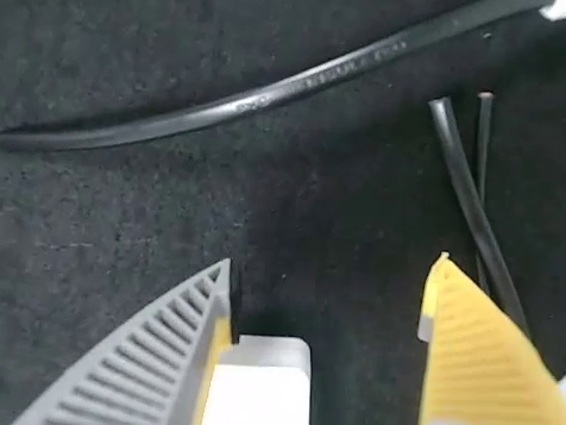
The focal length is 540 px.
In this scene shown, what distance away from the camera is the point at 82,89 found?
4.93 inches

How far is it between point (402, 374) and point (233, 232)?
0.058 meters

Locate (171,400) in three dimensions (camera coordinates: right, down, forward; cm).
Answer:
(-1.7, 2.9, 8.5)

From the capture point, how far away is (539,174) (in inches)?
5.20

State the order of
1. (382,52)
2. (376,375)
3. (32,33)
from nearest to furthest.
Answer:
(382,52) < (32,33) < (376,375)

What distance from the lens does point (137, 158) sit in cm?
12.9

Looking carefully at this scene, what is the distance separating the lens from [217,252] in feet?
0.444

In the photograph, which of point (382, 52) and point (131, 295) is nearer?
point (382, 52)

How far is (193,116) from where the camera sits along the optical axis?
0.366 feet

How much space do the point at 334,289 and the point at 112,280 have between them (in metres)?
0.056

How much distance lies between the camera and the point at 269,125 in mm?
128

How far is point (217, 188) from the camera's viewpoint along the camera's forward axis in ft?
0.431

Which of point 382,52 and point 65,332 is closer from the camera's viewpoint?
point 382,52

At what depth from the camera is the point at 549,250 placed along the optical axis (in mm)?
137

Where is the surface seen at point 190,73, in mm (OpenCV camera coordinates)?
(-22, -33, 125)

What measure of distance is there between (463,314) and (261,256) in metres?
0.053

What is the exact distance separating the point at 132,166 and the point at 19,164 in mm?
27

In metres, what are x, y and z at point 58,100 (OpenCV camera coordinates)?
(-0.053, -0.026, 0.126)

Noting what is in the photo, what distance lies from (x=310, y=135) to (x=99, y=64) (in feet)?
0.171

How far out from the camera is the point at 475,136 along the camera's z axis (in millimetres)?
130

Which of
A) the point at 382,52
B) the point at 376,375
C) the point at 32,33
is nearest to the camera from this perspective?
the point at 382,52
